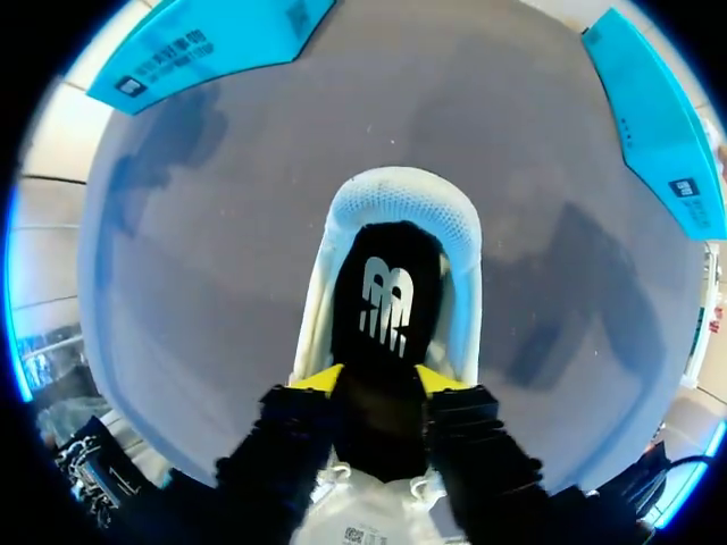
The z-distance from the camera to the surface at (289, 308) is 18 centimetres.
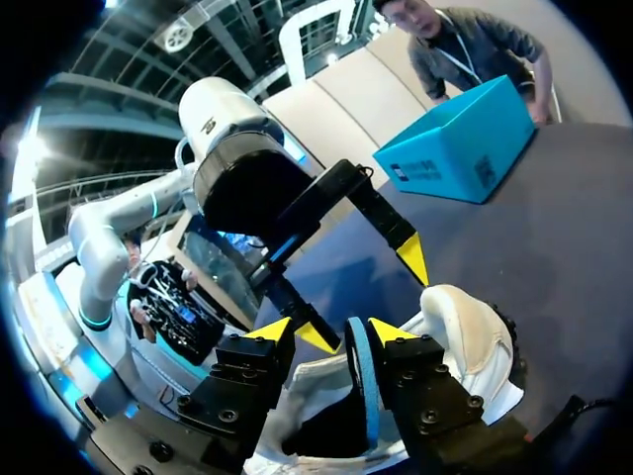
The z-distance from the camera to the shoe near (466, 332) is 7 centimetres.
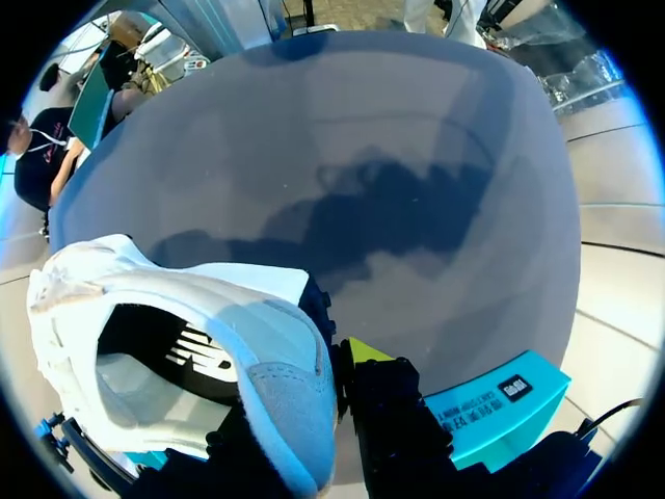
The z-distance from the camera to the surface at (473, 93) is 23 centimetres.
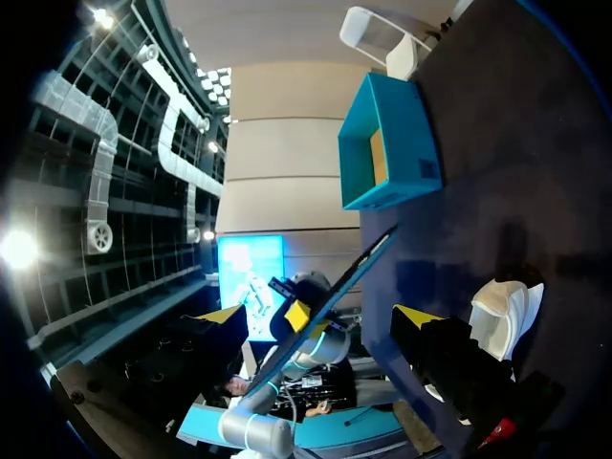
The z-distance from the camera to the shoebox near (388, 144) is 35 centimetres.
